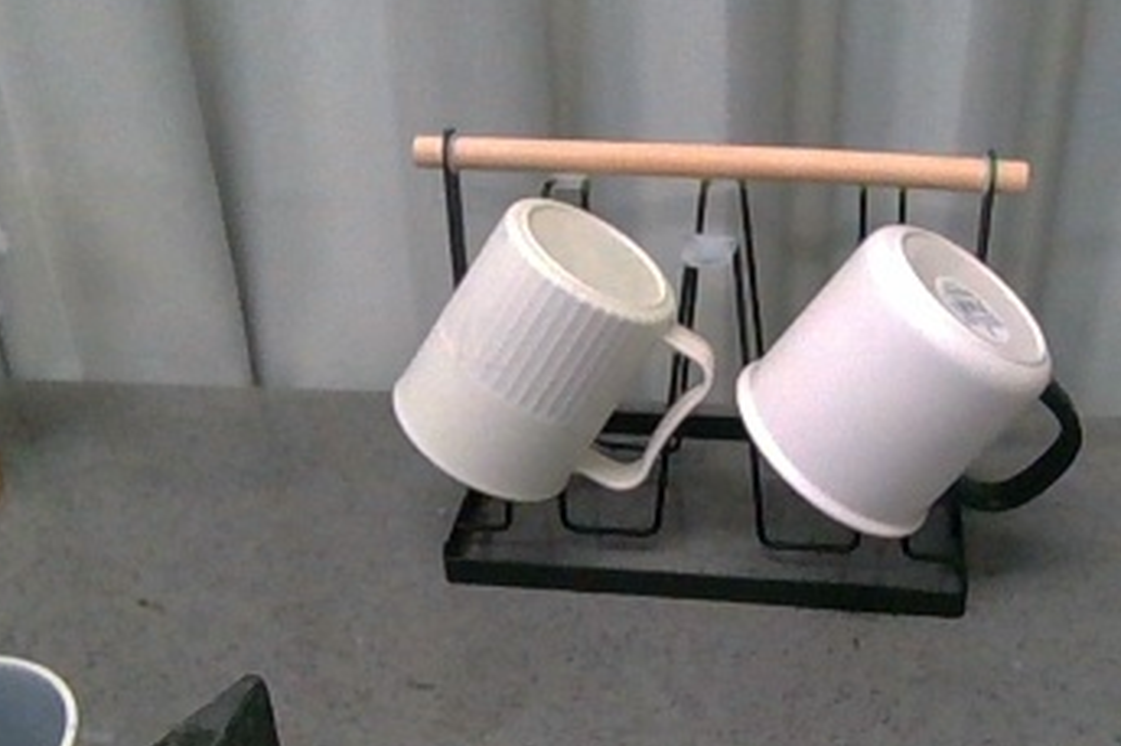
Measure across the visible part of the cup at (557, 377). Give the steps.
Physical size ≈ 11.6 cm
Edge pixels: (484, 490), (641, 249)
Apparent size = √((641 - 484)² + (490 - 249)²) = 288 px
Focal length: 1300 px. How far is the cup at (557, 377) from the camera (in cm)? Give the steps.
Distance from the camera = focal length · physical size / apparent size = 1300 · 11.6 / 288 = 52.4 cm
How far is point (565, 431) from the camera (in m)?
0.510
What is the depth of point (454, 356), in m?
0.501
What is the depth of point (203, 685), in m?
0.513
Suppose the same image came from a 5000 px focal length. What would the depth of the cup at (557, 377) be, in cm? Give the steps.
Distance from the camera = focal length · physical size / apparent size = 5000 · 11.6 / 288 = 201.4 cm
